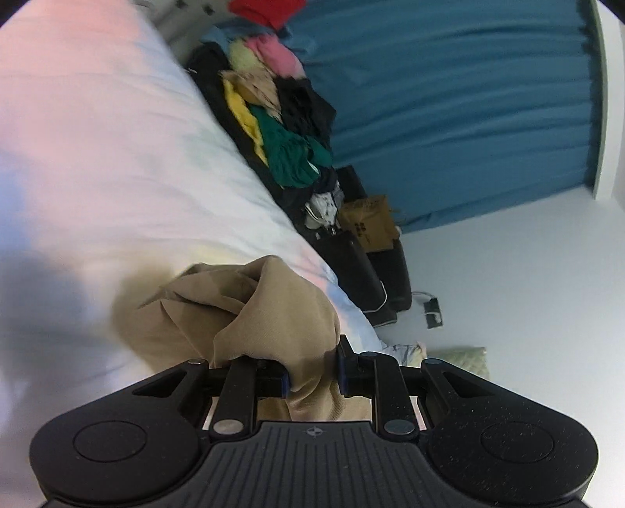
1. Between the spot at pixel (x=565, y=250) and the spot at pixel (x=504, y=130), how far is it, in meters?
0.84 metres.
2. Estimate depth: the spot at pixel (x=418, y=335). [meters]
1.57 metres.
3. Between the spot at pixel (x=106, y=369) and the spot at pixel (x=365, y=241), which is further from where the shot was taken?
The spot at pixel (x=365, y=241).
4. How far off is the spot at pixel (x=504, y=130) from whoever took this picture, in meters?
1.33 metres.
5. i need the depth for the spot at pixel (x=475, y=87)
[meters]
1.16 metres.
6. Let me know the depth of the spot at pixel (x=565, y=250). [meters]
1.35 metres.
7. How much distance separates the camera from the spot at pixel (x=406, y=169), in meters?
1.64 metres.
